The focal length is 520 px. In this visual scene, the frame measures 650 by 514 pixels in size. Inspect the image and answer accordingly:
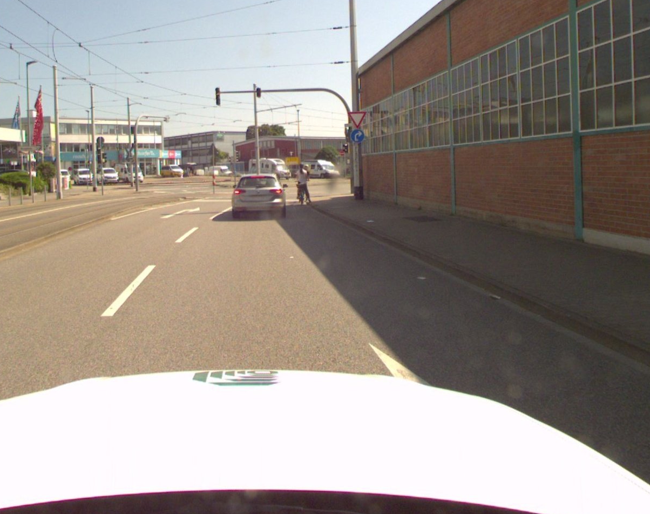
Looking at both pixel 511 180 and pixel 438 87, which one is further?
pixel 438 87

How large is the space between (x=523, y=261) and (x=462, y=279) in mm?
1105

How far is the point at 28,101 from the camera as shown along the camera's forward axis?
32.1m

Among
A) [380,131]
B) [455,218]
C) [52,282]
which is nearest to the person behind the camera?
[52,282]

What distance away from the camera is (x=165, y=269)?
8167 mm

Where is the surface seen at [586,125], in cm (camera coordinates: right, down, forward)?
(411, -217, 920)

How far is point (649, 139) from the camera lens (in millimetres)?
7941

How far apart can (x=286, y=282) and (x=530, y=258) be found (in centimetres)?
370

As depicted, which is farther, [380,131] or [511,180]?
[380,131]

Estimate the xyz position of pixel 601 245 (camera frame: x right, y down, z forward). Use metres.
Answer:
(4.15, -0.26, 9.14)

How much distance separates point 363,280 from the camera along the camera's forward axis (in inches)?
298

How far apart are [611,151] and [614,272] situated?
90.9 inches

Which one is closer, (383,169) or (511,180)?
(511,180)

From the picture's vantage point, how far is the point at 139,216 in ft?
59.9

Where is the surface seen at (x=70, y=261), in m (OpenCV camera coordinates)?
(-4.60, 0.12, 8.89)

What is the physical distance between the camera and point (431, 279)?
768 centimetres

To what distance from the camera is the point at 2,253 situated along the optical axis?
919cm

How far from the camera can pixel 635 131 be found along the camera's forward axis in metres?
8.14

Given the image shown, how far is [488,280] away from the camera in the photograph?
723cm

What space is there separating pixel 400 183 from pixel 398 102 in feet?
9.14

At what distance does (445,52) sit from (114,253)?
10.0 meters

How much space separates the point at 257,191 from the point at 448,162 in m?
5.79

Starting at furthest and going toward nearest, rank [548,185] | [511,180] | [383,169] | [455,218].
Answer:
[383,169], [455,218], [511,180], [548,185]
